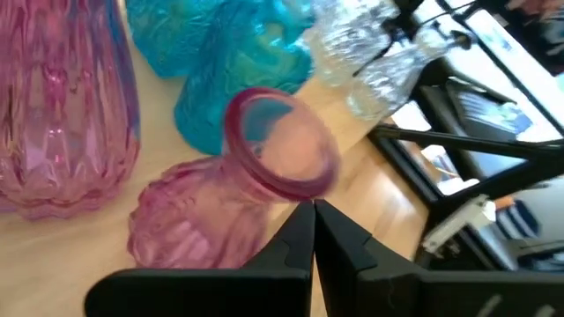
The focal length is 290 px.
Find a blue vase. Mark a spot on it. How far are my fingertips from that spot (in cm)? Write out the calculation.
Where the fingertips would meet: pixel (310, 211), depth ~ 11.0 cm
Blue vase: pixel (256, 55), depth ~ 14.4 cm
Forward = object depth - fingertip depth = 14.4 - 11.0 = 3.4 cm
Right of the fingertips ~ -2.4 cm
Down from the fingertips ~ -7.2 cm
Total distance = sqrt(forward**2 + right**2 + down**2) = sqrt(3.4**2 + (-2.4)**2 + (-7.2)**2) = 8.3 cm
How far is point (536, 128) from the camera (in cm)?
114.5
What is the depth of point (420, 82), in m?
0.860
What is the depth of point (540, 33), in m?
0.787
